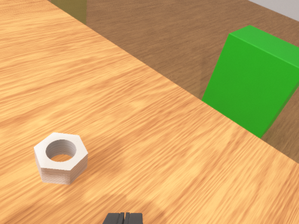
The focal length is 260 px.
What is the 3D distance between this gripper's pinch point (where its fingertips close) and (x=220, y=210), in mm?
115

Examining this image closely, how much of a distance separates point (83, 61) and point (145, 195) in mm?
218

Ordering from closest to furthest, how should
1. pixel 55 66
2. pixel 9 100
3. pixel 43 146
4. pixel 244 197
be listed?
pixel 43 146
pixel 244 197
pixel 9 100
pixel 55 66

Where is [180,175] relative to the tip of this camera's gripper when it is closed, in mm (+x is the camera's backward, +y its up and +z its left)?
(-103, -1, -43)

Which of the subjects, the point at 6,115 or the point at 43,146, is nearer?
the point at 43,146

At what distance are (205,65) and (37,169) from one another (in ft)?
7.143

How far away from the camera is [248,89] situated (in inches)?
58.77

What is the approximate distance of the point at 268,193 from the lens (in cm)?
25.5

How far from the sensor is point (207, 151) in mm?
282

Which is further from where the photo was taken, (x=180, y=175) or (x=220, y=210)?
(x=180, y=175)

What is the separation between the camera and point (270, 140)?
1.680 meters

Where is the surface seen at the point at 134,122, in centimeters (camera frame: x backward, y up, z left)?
(-29.4, -1.2, 1.7)

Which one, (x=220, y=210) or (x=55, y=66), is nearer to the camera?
(x=220, y=210)

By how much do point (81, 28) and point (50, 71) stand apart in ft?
0.460

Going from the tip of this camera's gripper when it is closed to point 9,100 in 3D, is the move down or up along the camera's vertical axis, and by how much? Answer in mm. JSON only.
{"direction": "up", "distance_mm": 72}

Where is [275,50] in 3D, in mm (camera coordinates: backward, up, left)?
(-1383, 323, -664)

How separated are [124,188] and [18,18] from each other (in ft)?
1.143

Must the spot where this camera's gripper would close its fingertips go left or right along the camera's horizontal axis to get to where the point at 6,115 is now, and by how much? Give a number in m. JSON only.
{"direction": "left", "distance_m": 0.131}

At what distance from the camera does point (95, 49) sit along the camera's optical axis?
39.8 cm

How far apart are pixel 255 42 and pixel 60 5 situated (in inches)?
48.03

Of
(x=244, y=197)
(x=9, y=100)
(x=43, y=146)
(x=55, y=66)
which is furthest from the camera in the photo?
(x=55, y=66)

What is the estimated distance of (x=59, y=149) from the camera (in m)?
0.237

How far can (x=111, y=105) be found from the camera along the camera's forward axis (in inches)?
12.14

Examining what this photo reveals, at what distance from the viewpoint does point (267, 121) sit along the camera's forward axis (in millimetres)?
1492

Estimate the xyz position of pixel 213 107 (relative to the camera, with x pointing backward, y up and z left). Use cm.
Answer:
(-170.1, 2.8, -41.7)

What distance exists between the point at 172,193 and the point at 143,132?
0.251 ft

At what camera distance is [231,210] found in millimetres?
233
